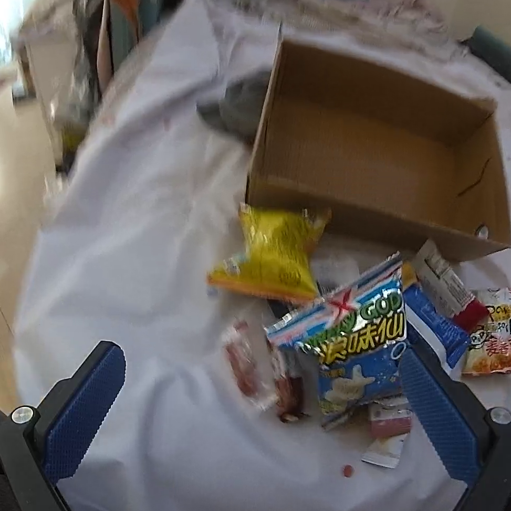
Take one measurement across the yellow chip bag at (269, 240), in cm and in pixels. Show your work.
True size ≈ 7.2 cm
Edges: (261, 296), (274, 210)
Size in the image = √((274 - 261)² + (296 - 210)²) = 87 px
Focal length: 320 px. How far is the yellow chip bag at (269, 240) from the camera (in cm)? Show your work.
Distance from the camera = focal length · true size / size in the image = 320 · 7.2 / 87 = 26.5 cm
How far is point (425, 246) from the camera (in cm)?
30.1
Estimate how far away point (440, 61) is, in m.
0.814
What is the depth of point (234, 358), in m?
0.246
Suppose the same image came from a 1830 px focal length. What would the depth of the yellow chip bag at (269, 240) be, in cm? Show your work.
Distance from the camera = focal length · true size / size in the image = 1830 · 7.2 / 87 = 151.4 cm
